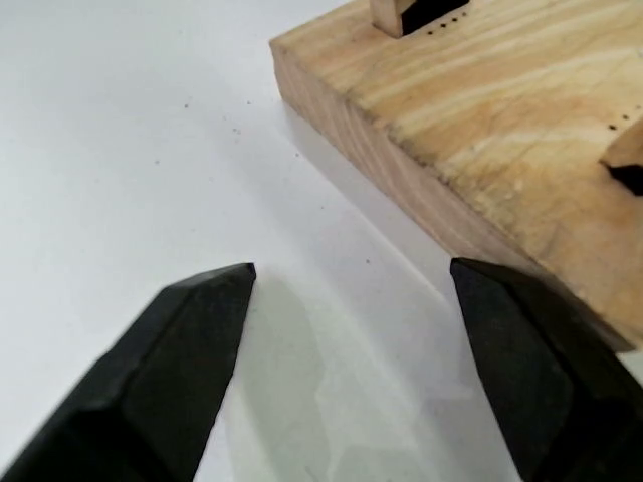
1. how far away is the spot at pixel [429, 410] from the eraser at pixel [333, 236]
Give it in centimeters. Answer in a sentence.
There isn't an eraser in this view.
